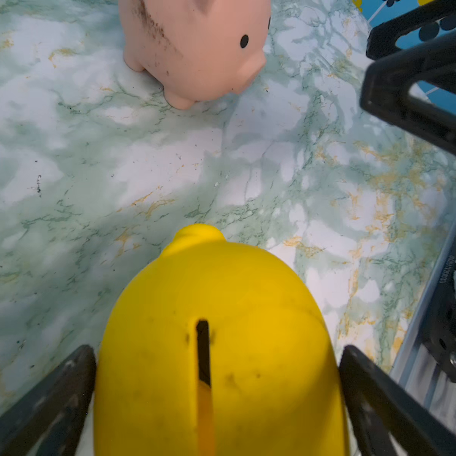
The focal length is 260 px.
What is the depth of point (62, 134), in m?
0.18
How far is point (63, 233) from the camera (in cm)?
16.4
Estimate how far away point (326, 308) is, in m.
0.22
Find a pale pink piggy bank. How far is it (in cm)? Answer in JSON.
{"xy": [196, 41], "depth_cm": 16.6}
